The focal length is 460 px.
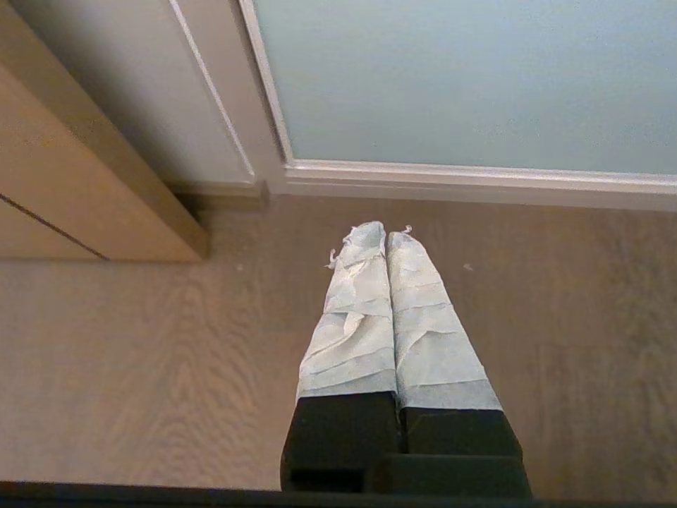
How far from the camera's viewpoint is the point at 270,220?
77.4cm

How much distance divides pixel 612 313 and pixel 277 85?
0.596 m

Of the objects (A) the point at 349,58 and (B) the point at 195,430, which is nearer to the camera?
(A) the point at 349,58

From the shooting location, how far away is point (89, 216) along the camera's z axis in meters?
0.555

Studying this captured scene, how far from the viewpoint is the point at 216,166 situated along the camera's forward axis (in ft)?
2.202

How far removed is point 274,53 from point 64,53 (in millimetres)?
205

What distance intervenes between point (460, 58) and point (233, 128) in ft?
0.937

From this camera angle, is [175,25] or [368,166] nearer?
[175,25]

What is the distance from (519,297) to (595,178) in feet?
0.707

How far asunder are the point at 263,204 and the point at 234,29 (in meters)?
0.358

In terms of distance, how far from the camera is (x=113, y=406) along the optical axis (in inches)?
26.71

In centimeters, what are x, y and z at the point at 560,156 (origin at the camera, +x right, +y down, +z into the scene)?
(31.8, -14.0, 65.5)

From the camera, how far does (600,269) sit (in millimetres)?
727

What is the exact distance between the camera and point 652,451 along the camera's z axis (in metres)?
0.635

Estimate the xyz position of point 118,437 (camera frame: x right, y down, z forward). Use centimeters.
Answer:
(-32.4, 26.8, 66.4)

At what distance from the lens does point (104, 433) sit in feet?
2.185

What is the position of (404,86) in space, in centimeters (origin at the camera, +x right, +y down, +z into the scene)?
(7.5, -19.2, 52.7)

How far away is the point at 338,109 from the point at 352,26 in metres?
0.140

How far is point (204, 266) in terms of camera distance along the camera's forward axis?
0.748 meters

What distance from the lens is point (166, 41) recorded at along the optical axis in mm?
437

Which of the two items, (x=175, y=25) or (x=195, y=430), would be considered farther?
(x=195, y=430)
